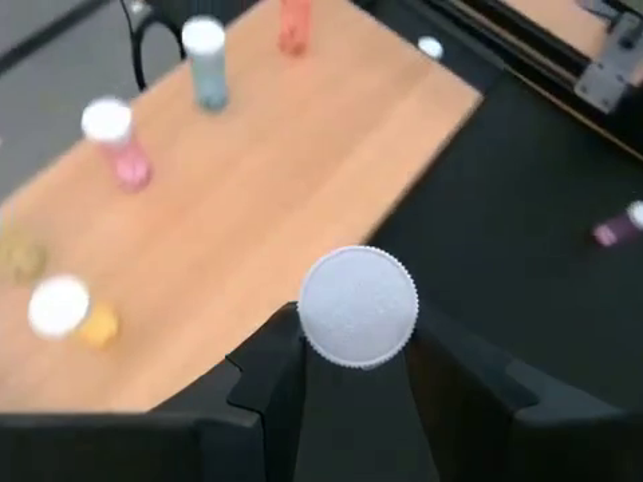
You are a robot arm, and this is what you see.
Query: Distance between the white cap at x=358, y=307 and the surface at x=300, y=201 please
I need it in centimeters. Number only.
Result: 21.6
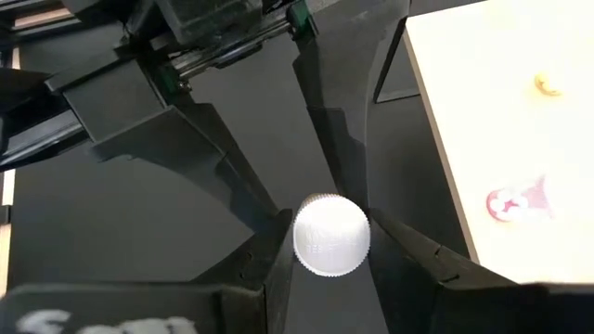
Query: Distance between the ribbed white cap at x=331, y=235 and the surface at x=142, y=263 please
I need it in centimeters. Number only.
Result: 34.2
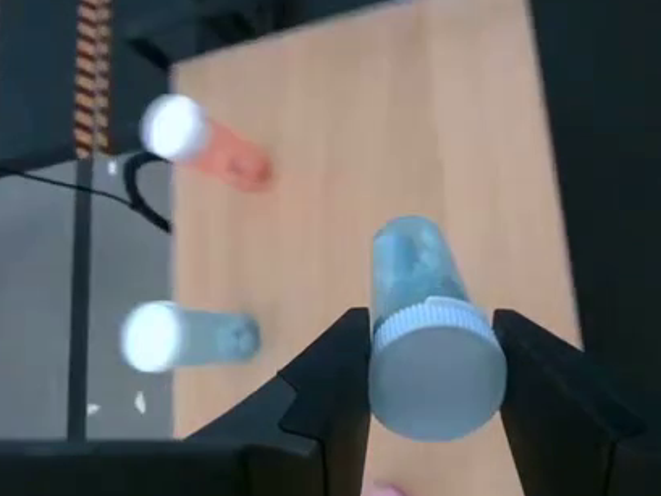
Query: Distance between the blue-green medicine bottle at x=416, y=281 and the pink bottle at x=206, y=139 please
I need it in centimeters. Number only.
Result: 14.3
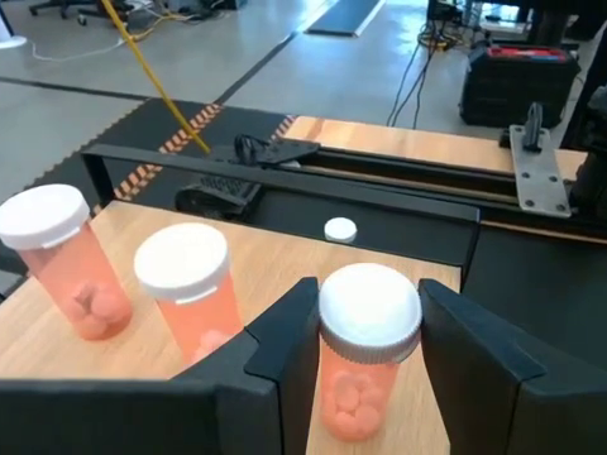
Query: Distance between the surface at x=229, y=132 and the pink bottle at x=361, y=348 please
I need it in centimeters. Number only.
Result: 231.0
